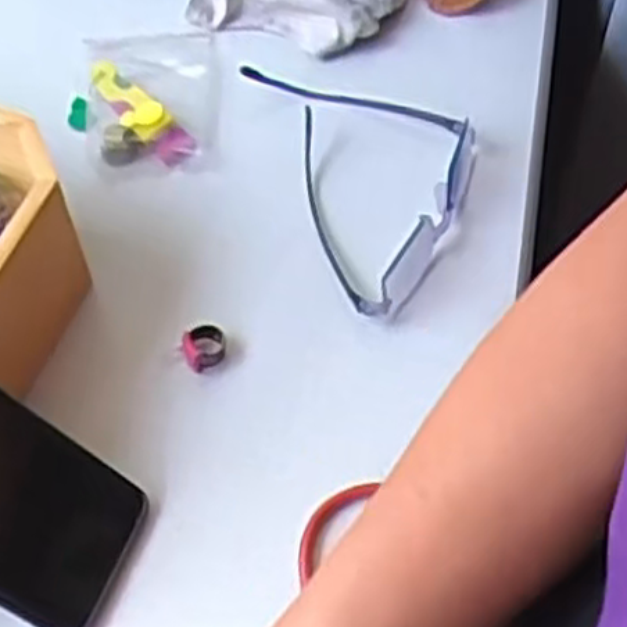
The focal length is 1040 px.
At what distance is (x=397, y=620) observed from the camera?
30.2 cm

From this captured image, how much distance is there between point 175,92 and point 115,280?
137 millimetres

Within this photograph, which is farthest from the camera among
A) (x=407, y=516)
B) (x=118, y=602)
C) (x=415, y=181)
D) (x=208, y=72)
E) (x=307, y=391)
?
(x=208, y=72)

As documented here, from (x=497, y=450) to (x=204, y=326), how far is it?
258mm

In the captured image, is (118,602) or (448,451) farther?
(118,602)

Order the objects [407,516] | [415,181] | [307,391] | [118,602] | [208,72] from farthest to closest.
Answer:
[208,72], [415,181], [307,391], [118,602], [407,516]

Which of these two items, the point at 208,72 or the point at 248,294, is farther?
the point at 208,72

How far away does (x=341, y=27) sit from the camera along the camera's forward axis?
2.136 feet

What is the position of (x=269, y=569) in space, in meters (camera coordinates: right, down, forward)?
(-0.021, 0.121, 0.490)

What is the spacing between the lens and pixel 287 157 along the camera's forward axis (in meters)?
0.609

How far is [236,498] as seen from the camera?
499mm

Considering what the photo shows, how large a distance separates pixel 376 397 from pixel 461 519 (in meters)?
0.227

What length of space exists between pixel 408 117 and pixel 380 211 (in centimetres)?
7.8

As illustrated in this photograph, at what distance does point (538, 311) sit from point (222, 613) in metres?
0.235

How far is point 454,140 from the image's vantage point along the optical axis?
0.606 meters

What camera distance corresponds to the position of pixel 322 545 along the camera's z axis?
0.487 meters

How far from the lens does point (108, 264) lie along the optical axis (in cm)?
56.2

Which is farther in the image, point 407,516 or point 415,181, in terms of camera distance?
point 415,181

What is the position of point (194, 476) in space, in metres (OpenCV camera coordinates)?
(-0.057, 0.078, 0.497)

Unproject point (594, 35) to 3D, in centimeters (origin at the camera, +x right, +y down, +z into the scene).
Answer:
(21.4, -21.2, 79.9)

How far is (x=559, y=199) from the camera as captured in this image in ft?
3.335

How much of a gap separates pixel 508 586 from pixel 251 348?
253 millimetres

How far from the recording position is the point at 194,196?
1.991 feet
